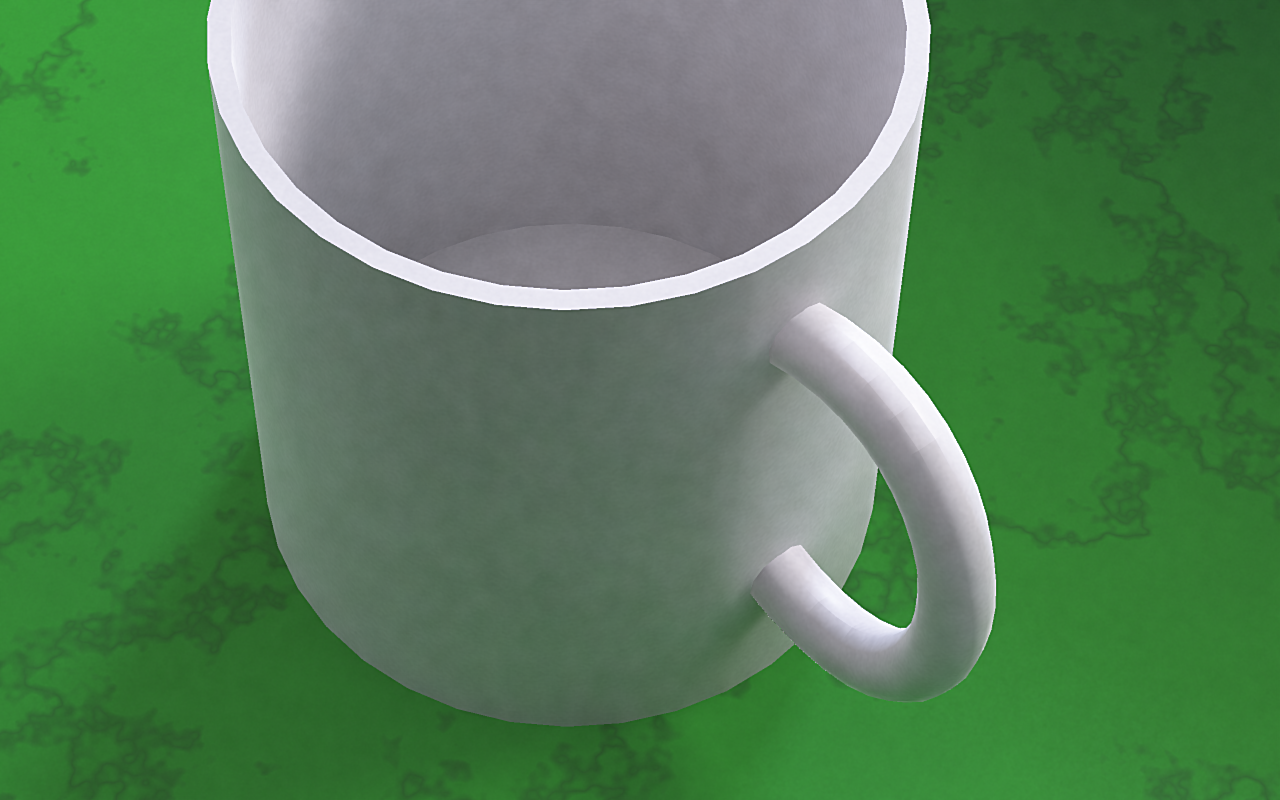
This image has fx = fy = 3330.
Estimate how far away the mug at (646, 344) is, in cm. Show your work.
Physical span ≈ 8.8 cm
Endpoints: (250, 373), (895, 327)
Span in the image = sqrt((895 - 250)^2 + (373 - 327)^2) = 647 px
Depth = focal length * physical span / span in the image = 3330 * 8.8 / 647 = 45.3 cm
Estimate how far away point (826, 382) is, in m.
0.408
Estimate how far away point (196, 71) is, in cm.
54.6
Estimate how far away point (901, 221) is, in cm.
43.0
